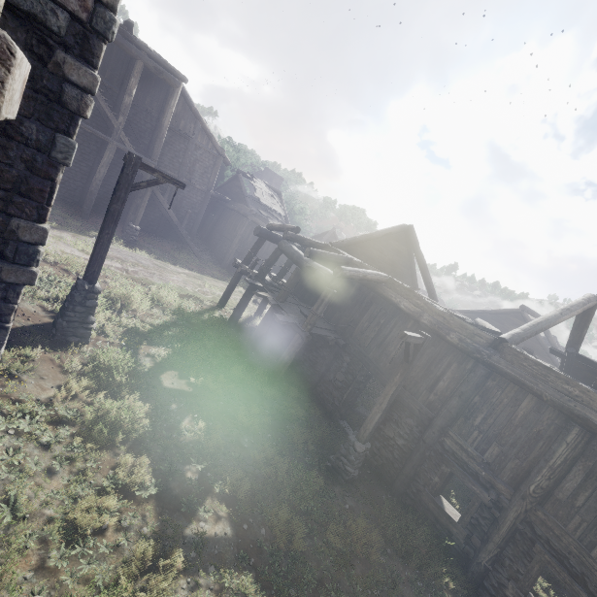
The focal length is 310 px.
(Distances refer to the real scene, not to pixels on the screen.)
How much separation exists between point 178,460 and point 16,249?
524 centimetres

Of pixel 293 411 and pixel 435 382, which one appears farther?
pixel 293 411

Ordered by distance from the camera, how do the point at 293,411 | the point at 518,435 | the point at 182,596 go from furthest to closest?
the point at 293,411
the point at 518,435
the point at 182,596

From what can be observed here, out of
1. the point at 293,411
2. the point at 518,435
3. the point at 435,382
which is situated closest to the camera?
the point at 518,435

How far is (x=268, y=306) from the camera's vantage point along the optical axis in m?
22.1

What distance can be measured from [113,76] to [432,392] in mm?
24722

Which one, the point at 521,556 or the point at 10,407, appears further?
the point at 521,556

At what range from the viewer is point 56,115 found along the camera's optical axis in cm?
528

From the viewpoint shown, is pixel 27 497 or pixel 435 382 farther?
pixel 435 382

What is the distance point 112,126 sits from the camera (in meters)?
20.1

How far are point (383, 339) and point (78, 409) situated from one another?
9261mm

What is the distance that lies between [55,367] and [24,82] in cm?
751

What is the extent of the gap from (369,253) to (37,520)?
53.8ft

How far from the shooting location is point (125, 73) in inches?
772

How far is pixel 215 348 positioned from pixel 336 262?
627 centimetres

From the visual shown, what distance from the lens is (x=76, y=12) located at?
4.86 metres

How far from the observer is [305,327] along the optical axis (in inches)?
450

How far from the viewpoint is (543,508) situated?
702 cm

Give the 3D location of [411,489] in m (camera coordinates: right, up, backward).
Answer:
(3.36, -5.69, -9.14)

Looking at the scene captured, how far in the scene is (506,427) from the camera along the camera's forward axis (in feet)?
26.1

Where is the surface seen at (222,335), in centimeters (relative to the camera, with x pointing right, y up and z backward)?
(-345, -170, -1429)

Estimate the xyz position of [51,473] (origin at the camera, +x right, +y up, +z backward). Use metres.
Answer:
(-4.17, -2.97, -5.31)

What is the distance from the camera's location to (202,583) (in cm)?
496
